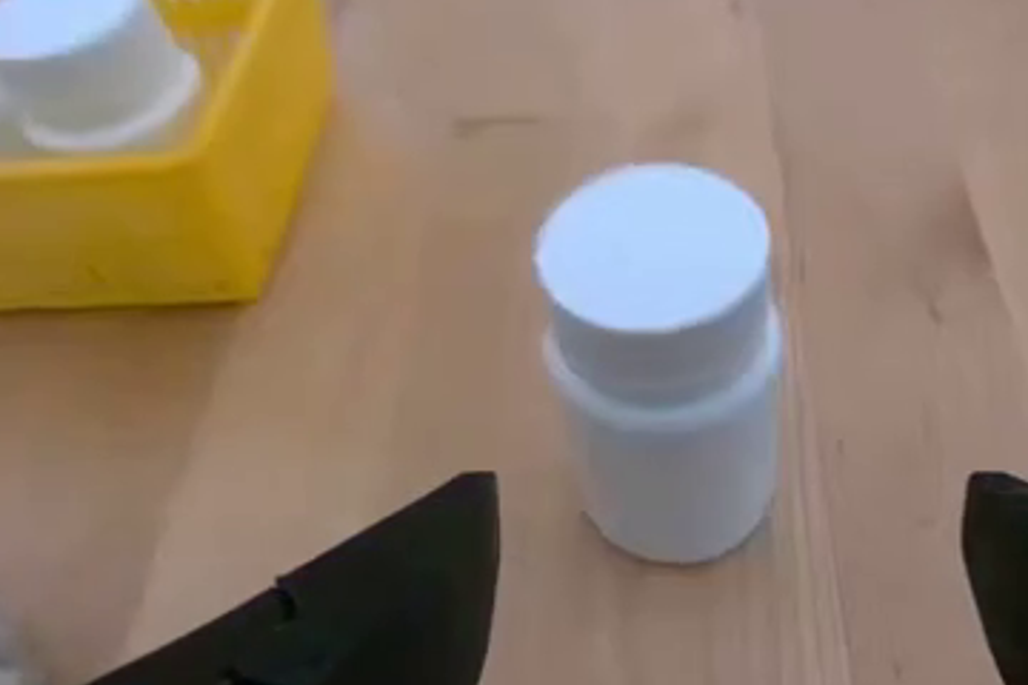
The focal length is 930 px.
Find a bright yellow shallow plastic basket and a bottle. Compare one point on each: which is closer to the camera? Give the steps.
Bright yellow shallow plastic basket: at (35, 232), depth: about 20.8 cm
Bottle: at (649, 258), depth: about 14.3 cm
Compare the depths: 14.3 < 20.8
Closer: bottle
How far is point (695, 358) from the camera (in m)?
0.14
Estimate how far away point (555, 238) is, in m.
0.15
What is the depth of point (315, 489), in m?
0.20
